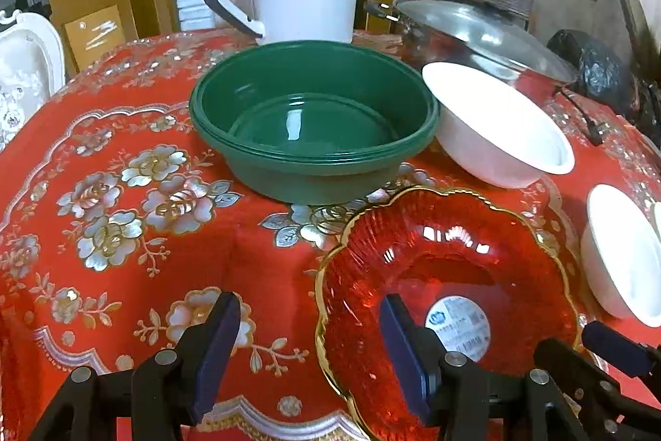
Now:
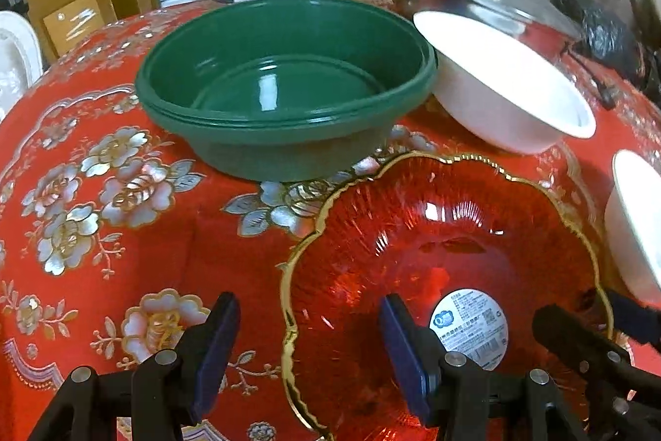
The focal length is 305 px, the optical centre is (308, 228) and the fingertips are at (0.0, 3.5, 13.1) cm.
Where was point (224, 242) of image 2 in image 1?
[261, 251]
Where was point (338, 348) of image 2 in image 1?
[360, 337]
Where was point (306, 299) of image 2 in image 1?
[334, 298]
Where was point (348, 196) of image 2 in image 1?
[364, 219]
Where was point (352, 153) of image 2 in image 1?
[367, 185]
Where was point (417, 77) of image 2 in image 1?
[423, 127]
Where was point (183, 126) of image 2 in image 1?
[230, 151]
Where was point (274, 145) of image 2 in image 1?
[304, 175]
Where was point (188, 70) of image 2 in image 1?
[230, 98]
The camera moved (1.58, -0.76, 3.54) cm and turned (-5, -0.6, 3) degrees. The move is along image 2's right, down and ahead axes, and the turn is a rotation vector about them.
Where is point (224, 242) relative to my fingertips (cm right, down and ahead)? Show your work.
Match in image 1: (261, 251)
Lens distortion: small
Corrected for the turn = (261, 251) rotated by (5, 0.6, -3) degrees = (265, 227)
Shift in x = 265 − 224 = 41 px
Pixels from centre = 265 − 308 = -43 px
Depth = (focal length × move right − pixels from centre × move ahead) ÷ shift = (305 × 1.58 − (-43) × 3.54) ÷ 41 = (481.9 − (-152.22)) ÷ 41 = 634.12 ÷ 41 = 15.5 cm
Right of the camera = (x − centre x) × depth ÷ focal length = (224 − 308) × 15.5 ÷ 305 = -4.3 cm
Down from the camera = (y − centre y) × depth ÷ focal length = (242 − 228) × 15.5 ÷ 305 = 0.7 cm
Offset = (right, down, depth) − fingertips = (-4.3, 0.7, 15.5) − (0.0, 3.5, 13.1) = (-4.3, -2.8, 2.4) cm
Between the fingers? no
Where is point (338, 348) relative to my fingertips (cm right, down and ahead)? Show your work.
Match in image 1: (360, 337)
Lens distortion: small
Corrected for the turn = (360, 337) rotated by (5, 0.6, -3) degrees = (367, 305)
Shift in y = 305 − 348 = -43 px
Pixels from centre = 305 − 228 = 77 px
Depth = (focal length × move down − pixels from centre × move ahead) ÷ shift = (305 × (-0.76) − 77 × 3.54) ÷ (-43) = (-231.8 − 272.58) ÷ (-43) = -504.38 ÷ (-43) = 11.7 cm
Right of the camera ≈ 1.2 cm
Down from the camera ≈ 4.9 cm
Offset = (right, down, depth) − fingertips = (1.2, 4.9, 11.7) − (0.0, 3.5, 13.1) = (1.2, 1.4, -1.4) cm
Between the fingers? maybe
